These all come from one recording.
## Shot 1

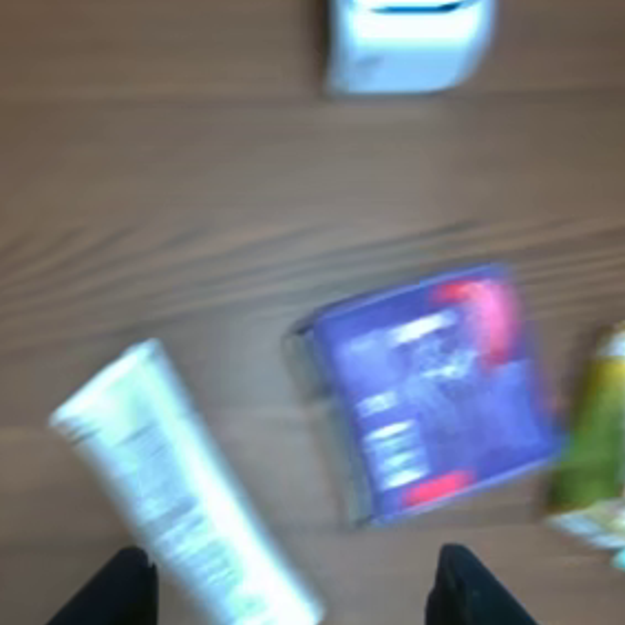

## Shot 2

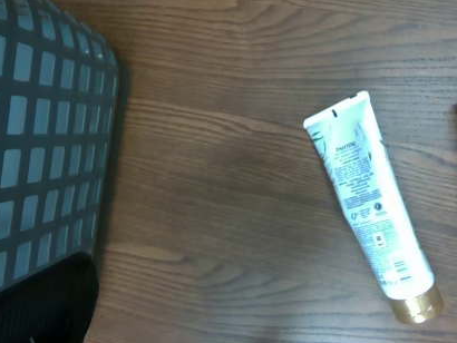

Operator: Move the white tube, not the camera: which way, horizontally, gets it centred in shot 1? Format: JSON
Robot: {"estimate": "right"}
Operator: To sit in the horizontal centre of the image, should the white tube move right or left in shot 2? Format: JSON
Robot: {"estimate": "left"}
